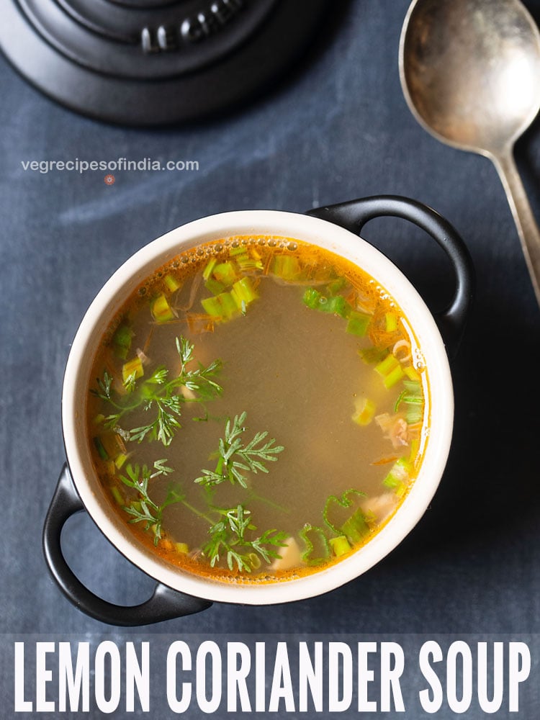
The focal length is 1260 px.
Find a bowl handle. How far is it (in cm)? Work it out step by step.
Pixel: (82, 595)
Edge pixels: (45, 521), (157, 622)
Apparent size = √((157 − 45)² + (622 − 521)²) = 151 px
Real size ≈ 4.0 cm
Depth = focal length × real size / apparent size = 1260 × 4.0 / 151 = 33.4 cm
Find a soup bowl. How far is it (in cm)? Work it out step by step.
Pixel: (112, 299)
Edge pixels: (69, 598), (441, 218)
Apparent size = √((441 − 69)² + (598 − 218)²) = 532 px
Real size ≈ 13.8 cm
Depth = focal length × real size / apparent size = 1260 × 13.8 / 532 = 32.7 cm
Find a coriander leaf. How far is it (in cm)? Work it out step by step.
Pixel: (240, 456)
Edge pixels: (199, 484), (267, 434)
Apparent size = √((267 − 199)² + (484 − 434)²) = 84 px
Real size ≈ 2.2 cm
Depth = focal length × real size / apparent size = 1260 × 2.2 / 84 = 33.0 cm
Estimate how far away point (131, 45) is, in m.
0.36
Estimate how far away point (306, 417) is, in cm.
33.6
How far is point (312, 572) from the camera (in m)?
0.33
